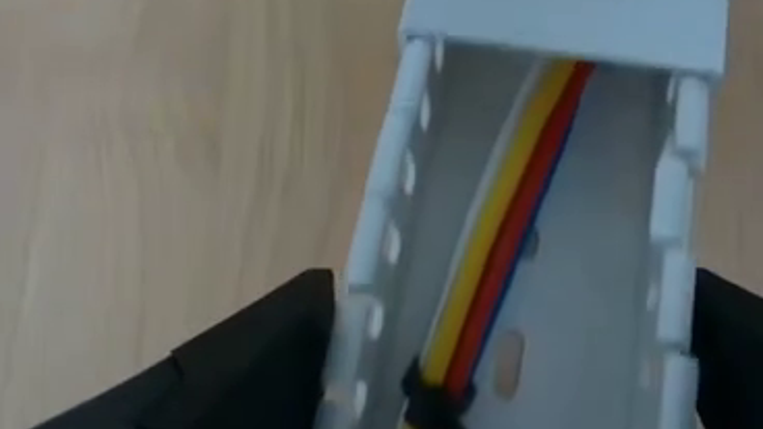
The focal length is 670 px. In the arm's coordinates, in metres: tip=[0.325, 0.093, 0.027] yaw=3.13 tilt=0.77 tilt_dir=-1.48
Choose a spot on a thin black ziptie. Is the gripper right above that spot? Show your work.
Thin black ziptie: at (438, 407)
Going straight down, the gripper lands at: (516, 327)
Offset right in the picture ~ -0.014 m
Offset up in the picture ~ -0.015 m
Picture right, in the arm's axes = (cos(yaw), sin(yaw)) = (cos(3.13), sin(3.13)) = (-1.000, 0.012)
Picture up, in the arm's axes = (-sin(yaw), cos(yaw)) = (-0.012, -1.000)
Move = offset right * picture right + offset up * picture up = -0.014 * (-1.000, 0.012) + (-0.015) * (-0.012, -1.000) = (0.014, 0.015) m
Goal = tip + move = (0.325, 0.093) + (0.014, 0.015) = (0.339, 0.108) m
Length of the move = sqrt(0.014**2 + 0.015**2) = 0.021 m
Lined up (within 0.02 m)? 0.021 >= 0.02, so no
